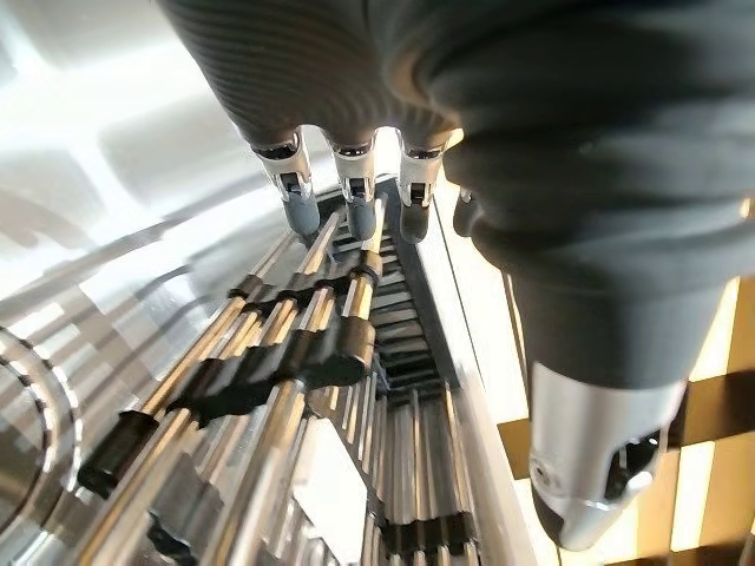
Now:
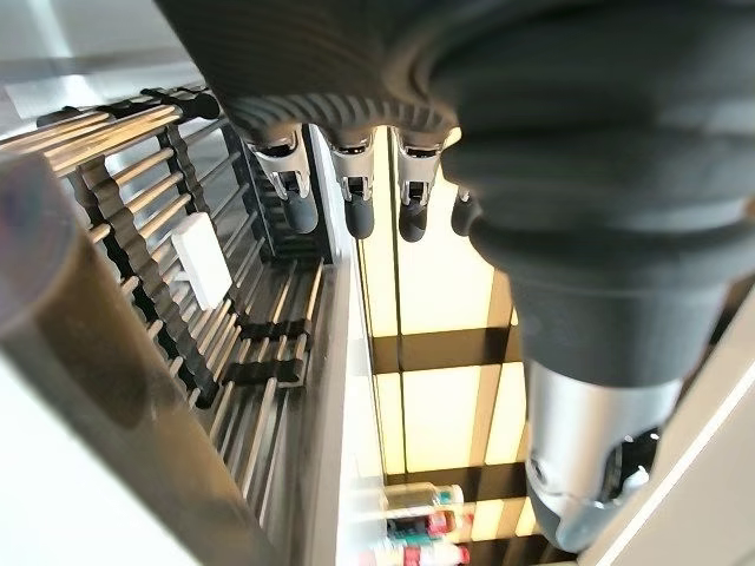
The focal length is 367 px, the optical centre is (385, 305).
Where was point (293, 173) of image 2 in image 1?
on the gripper
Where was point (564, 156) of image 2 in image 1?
on the gripper
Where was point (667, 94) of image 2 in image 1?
on the gripper
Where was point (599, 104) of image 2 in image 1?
on the gripper
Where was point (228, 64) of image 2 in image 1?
on the gripper
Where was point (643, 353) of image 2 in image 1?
on the gripper
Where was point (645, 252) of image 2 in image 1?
on the gripper
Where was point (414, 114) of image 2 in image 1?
on the gripper
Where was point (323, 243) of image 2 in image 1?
[445, 363]
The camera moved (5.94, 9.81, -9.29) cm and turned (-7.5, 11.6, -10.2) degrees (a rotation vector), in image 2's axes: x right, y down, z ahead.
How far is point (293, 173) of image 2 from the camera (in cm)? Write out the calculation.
In image 1: it moves with the camera, so can't triangulate
Depth by eye ~ 14.9 cm
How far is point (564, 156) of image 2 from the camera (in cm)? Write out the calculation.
In image 1: it moves with the camera, so can't triangulate
Depth by eye ~ 4.9 cm
